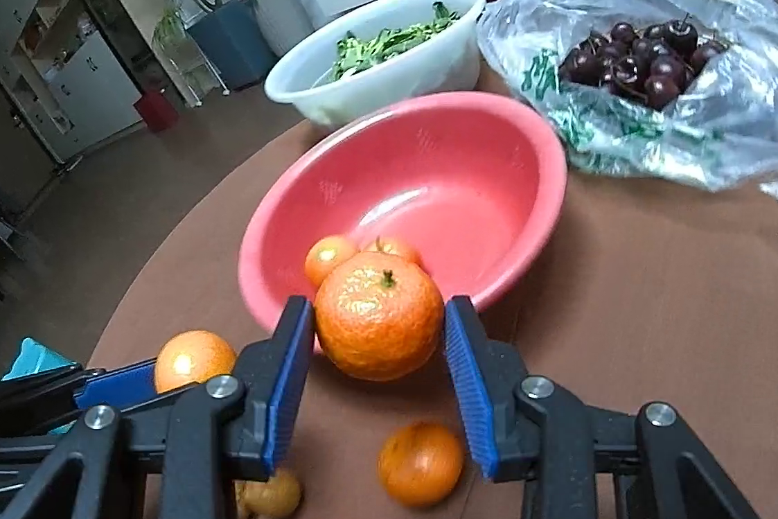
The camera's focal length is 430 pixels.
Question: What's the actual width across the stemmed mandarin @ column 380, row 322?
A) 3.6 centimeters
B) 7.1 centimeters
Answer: A

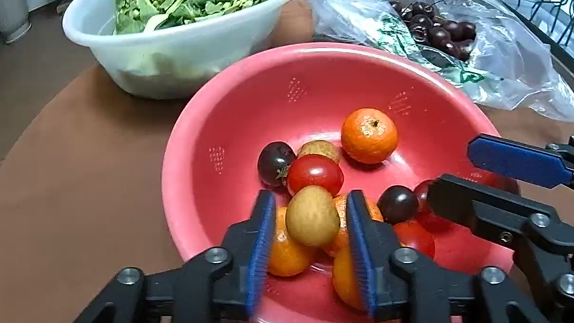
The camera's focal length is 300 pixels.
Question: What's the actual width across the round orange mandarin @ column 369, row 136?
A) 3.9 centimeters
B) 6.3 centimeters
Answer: A

